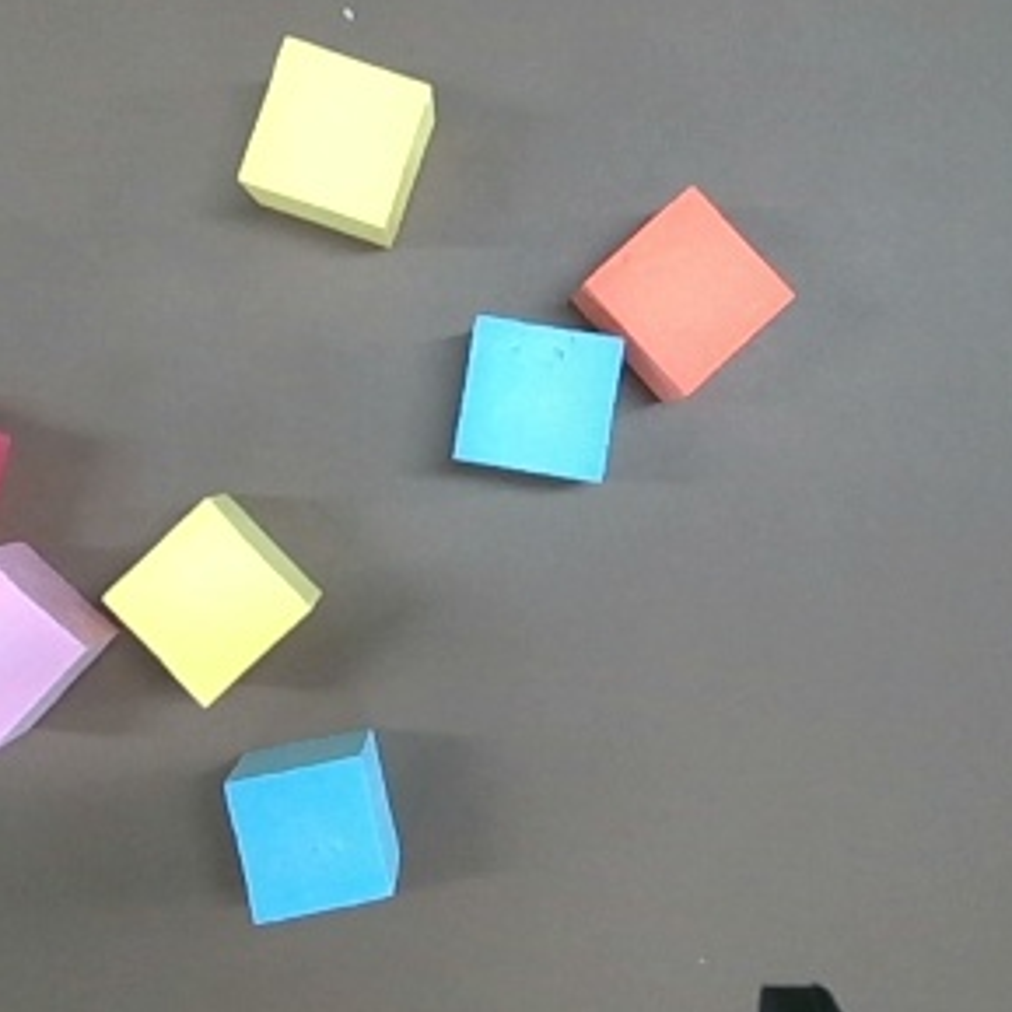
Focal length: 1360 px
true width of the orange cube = 6.4 centimetres
